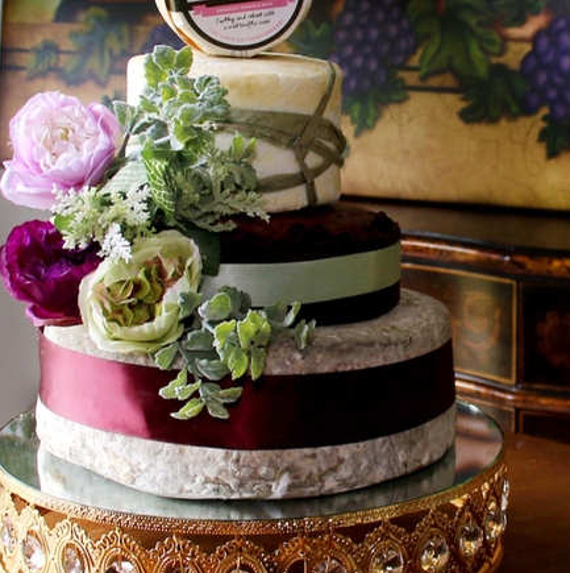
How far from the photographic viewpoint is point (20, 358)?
8.67 feet

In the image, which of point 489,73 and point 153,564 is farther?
point 489,73

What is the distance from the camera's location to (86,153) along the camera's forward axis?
3.32 ft

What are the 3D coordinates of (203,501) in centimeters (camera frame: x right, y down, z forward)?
(-7, 18, 103)

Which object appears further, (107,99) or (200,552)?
(107,99)

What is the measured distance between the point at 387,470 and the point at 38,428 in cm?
34

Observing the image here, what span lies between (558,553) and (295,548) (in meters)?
0.34

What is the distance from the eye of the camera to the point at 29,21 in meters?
2.50

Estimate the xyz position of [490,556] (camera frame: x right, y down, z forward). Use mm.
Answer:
(185, 242, 1090)

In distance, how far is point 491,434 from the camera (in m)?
1.20

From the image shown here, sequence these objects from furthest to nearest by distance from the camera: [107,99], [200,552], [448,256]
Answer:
[107,99]
[448,256]
[200,552]

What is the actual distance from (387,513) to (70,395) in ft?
1.01

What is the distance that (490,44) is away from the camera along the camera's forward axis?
2.20 metres

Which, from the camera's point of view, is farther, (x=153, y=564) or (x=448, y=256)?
(x=448, y=256)

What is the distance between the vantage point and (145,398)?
40.3 inches

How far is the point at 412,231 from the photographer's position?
1.96 meters

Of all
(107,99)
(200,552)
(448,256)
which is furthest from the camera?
(107,99)

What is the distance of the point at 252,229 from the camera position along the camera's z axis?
3.38 ft

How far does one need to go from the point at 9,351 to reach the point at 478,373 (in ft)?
3.83

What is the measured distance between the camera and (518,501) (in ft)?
4.32

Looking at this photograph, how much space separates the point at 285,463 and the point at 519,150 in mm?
1322

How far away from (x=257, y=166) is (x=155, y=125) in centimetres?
10

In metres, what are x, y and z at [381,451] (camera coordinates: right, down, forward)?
(0.08, 0.14, 1.05)
